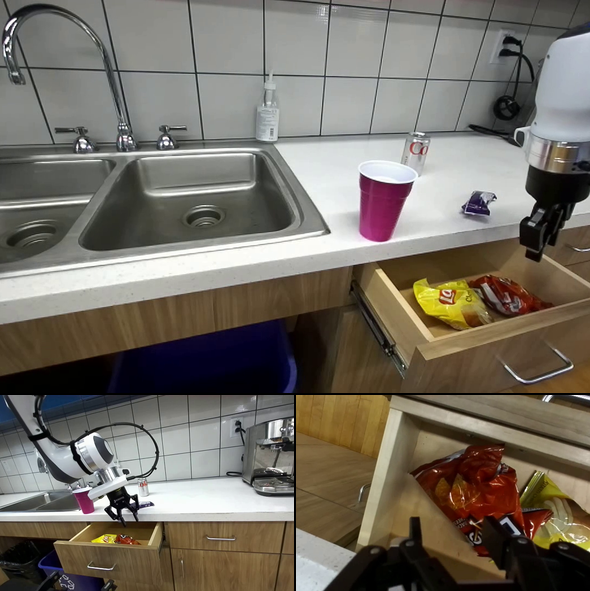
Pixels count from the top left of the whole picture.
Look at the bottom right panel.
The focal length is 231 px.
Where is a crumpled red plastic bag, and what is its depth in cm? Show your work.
Position in the image: (477, 489)
Endpoints: (445, 514), (515, 471)
Span in the image = √((515 - 445)² + (514 - 471)²) = 82 px
True span ≈ 8.3 cm
Depth = focal length × true span / span in the image = 231 × 8.3 / 82 = 23.4 cm
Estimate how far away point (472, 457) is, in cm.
23.7
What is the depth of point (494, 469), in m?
0.23
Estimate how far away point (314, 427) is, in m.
1.03
